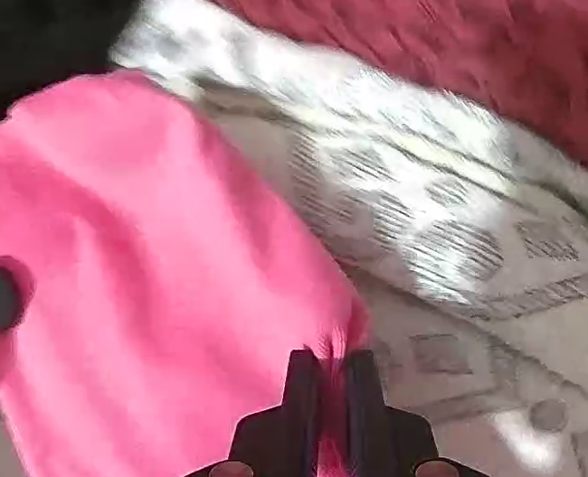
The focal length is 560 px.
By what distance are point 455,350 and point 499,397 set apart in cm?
1.9

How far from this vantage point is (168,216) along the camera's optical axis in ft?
0.537

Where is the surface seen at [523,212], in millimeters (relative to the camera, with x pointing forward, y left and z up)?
(152, -66, 7)

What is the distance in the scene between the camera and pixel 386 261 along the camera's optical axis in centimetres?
16.5

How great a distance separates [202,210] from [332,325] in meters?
0.052

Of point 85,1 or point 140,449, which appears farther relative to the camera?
point 85,1

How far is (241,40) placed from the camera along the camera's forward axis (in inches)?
7.93

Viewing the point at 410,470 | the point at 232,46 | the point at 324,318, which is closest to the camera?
the point at 410,470

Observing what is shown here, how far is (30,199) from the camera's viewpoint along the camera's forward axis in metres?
0.176

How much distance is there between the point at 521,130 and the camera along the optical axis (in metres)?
0.159

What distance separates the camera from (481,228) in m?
0.156

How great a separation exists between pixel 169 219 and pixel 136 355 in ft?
0.136

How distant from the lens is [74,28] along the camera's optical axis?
207mm

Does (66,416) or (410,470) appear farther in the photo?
(66,416)

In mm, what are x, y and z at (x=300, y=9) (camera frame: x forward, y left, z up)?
(196, -2, 85)

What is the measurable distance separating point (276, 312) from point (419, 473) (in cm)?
6.9

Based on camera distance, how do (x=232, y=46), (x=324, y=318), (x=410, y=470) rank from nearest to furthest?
1. (x=410, y=470)
2. (x=324, y=318)
3. (x=232, y=46)

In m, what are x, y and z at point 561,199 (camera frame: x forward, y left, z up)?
(0.151, -0.079, 0.011)

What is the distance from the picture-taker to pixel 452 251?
0.519ft

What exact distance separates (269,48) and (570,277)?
130 millimetres

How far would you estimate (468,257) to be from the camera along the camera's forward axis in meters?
0.156
